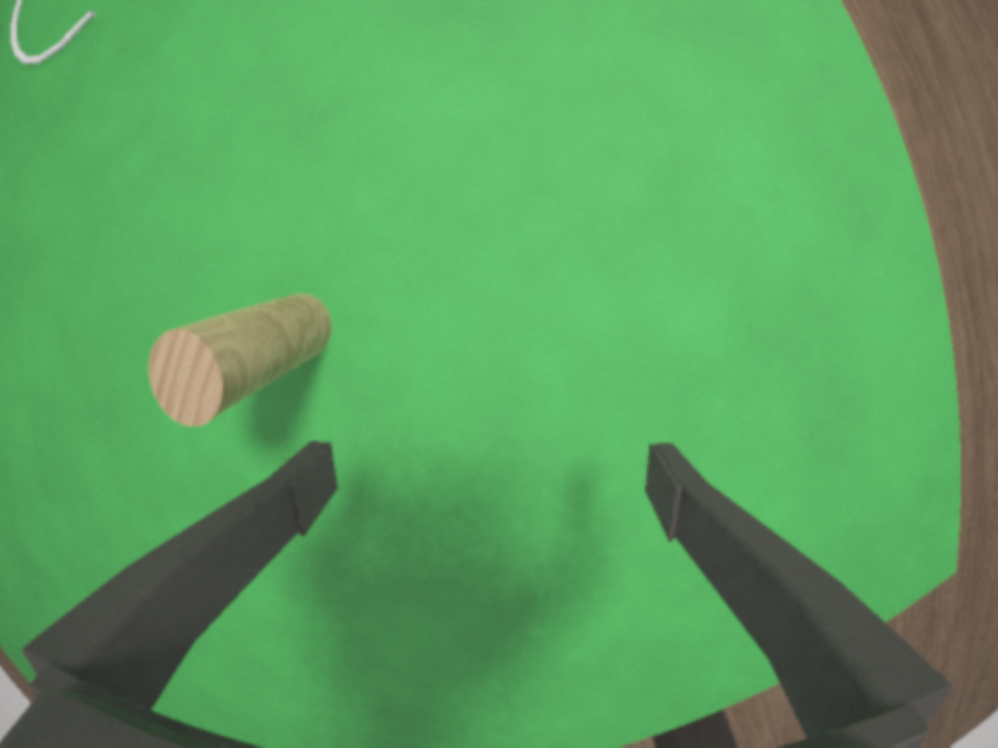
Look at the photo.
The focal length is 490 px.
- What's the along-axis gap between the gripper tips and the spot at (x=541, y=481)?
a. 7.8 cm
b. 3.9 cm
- a
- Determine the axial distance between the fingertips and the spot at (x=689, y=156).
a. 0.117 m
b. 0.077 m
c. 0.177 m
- b
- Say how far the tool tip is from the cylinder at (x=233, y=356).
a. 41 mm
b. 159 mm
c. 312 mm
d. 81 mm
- d
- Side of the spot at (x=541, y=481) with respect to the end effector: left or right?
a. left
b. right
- b
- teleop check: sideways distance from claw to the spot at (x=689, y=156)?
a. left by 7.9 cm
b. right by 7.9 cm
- b
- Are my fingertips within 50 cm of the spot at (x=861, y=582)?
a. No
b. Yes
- b
